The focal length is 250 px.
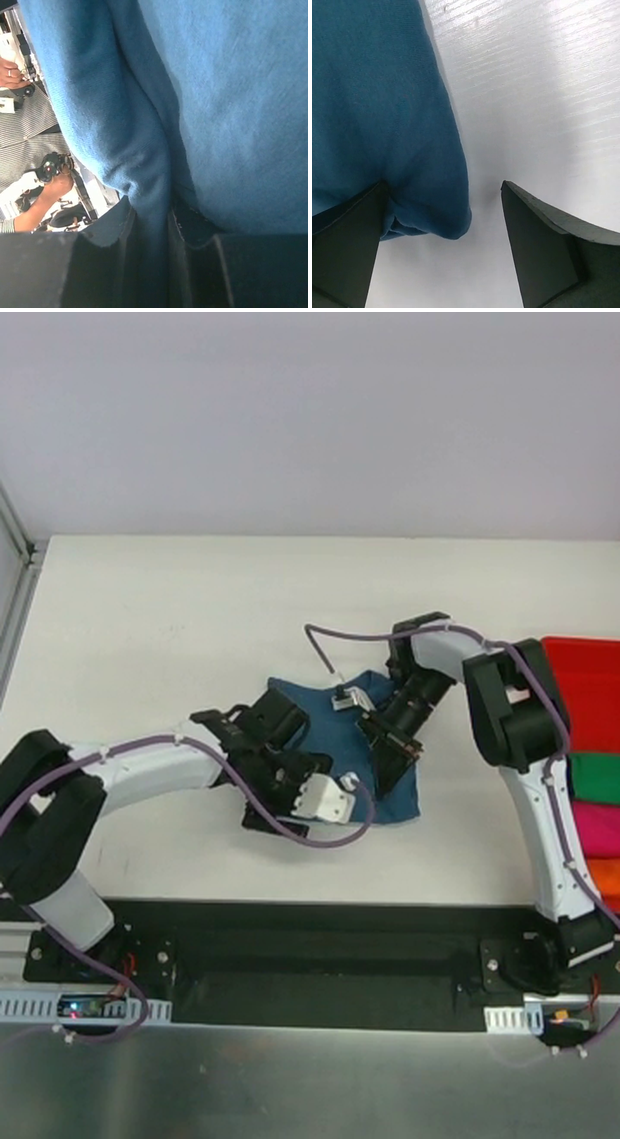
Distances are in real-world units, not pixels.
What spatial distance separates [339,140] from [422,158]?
45 millimetres

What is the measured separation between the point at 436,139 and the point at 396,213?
0.176 ft

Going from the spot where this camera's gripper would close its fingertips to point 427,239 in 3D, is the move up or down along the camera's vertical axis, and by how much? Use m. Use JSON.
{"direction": "down", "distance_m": 0.040}

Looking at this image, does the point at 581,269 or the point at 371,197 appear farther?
the point at 371,197

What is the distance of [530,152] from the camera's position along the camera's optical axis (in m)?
0.145

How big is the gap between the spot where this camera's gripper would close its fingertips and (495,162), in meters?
0.035

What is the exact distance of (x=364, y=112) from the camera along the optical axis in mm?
126

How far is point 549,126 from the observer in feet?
0.456

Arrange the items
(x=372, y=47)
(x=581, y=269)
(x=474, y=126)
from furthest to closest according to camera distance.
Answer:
(x=474, y=126)
(x=372, y=47)
(x=581, y=269)

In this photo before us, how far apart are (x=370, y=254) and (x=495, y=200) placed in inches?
3.11

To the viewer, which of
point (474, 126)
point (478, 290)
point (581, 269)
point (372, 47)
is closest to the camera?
point (581, 269)

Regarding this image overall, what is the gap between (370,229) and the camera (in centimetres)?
11.6

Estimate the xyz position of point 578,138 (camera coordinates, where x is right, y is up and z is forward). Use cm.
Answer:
(6.0, 0.8, 14.1)

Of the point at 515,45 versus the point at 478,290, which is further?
the point at 478,290

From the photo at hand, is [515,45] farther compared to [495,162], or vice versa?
[495,162]

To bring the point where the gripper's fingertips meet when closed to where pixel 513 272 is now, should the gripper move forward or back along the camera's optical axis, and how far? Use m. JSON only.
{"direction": "forward", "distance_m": 0.034}

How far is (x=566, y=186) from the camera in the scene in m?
0.152

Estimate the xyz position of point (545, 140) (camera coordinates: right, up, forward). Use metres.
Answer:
(0.043, 0.007, 0.142)

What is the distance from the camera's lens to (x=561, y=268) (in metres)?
0.076

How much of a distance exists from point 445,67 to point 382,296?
0.186 m

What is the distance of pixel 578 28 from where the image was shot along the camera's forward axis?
0.122 metres

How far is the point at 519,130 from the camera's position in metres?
0.141

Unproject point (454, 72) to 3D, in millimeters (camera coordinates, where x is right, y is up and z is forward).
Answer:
(-6, 42, 131)

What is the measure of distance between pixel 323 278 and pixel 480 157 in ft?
0.324

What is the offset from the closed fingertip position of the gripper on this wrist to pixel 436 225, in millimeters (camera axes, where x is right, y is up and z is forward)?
(-3, -23, 4)

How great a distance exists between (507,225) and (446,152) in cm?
5.4

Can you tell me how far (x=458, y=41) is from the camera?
0.126 m
